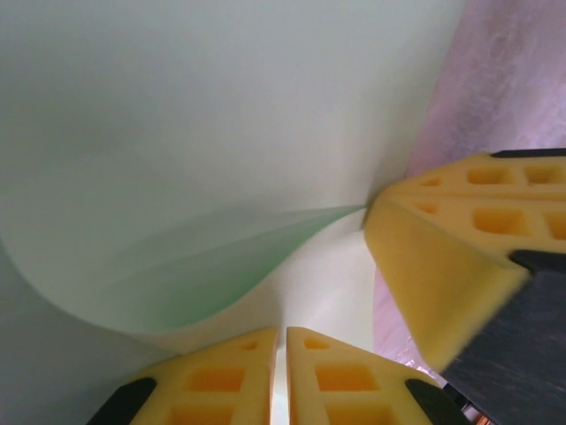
Query: The spot at (60, 190): more than 20 millimetres from the lens or not? Reply YES or NO.
Result: YES
Query: Is it more than 100 millimetres from the camera to the spot at (202, 338)? Reply YES or NO.
Result: NO
Query: Quick check: how far is the spot at (202, 338) from the spot at (408, 183)? I need it in millimeters.
Result: About 64 millimetres apart.
